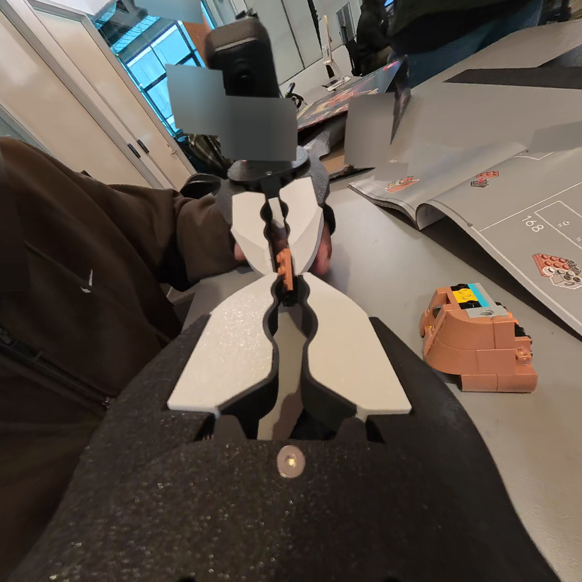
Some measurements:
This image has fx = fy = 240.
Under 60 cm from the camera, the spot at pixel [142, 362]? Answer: Yes
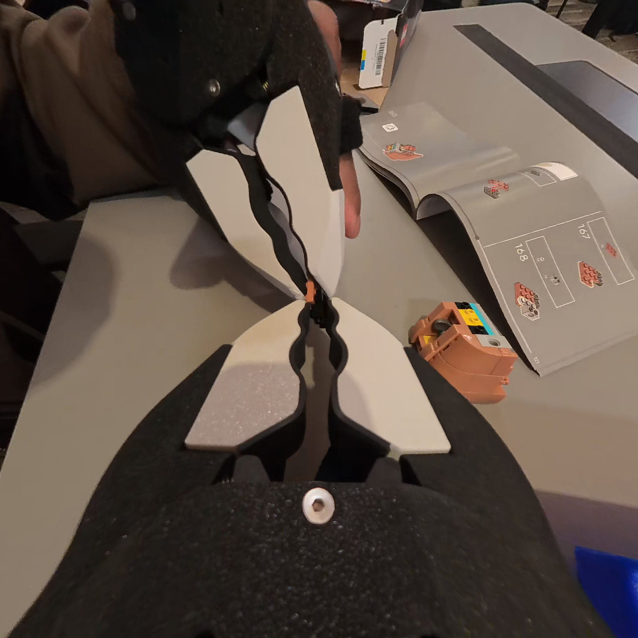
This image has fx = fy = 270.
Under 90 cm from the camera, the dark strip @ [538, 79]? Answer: Yes
